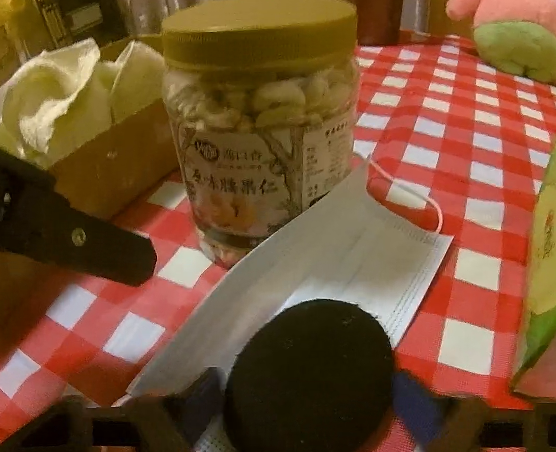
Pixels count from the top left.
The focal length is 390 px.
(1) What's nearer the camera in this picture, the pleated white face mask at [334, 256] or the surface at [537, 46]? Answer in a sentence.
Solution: From the camera's viewpoint, the closer of the pleated white face mask at [334, 256] and the surface at [537, 46] is the pleated white face mask at [334, 256].
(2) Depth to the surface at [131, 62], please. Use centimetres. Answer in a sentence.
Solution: The surface at [131, 62] has a depth from the camera of 25.2 cm.
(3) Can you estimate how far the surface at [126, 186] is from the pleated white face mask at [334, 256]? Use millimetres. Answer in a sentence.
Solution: A straight line from the pleated white face mask at [334, 256] to the surface at [126, 186] would be 157 mm long.
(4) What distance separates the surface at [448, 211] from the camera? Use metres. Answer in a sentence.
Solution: The estimated depth of the surface at [448, 211] from the camera is 0.240 m.
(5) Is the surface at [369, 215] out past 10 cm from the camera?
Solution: Yes.
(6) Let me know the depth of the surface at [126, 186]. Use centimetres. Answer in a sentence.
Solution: Along the camera's viewing axis, the surface at [126, 186] is 26.4 cm out.
